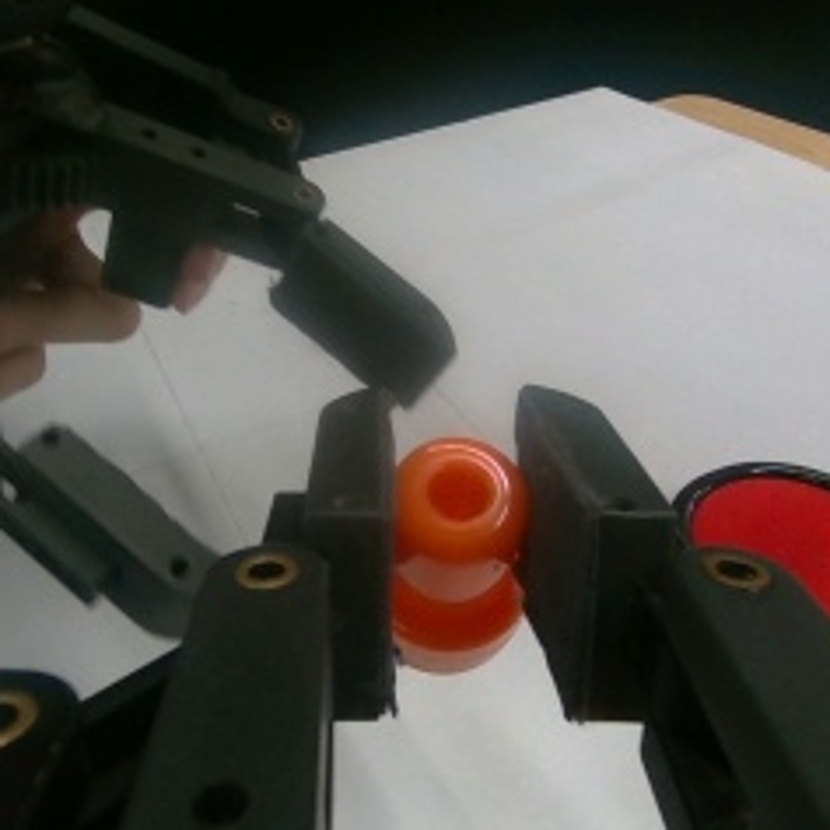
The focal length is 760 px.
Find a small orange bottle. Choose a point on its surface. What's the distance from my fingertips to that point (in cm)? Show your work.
Where the fingertips would meet: at (447, 453), depth ≈ 11.2 cm
Small orange bottle: at (464, 488), depth ≈ 9.4 cm
Forward = object depth − fingertip depth = 9.4 − 11.2 = -1.8 cm
Right of the fingertips ≈ 0.1 cm
Down from the fingertips ≈ 0.3 cm
Straight-line distance = √(forward² + right² + down²) = √((-1.8)² + 0.1² + 0.3²) = 1.8 cm
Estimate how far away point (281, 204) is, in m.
0.155
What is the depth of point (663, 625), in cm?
6.9
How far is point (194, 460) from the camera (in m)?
0.278
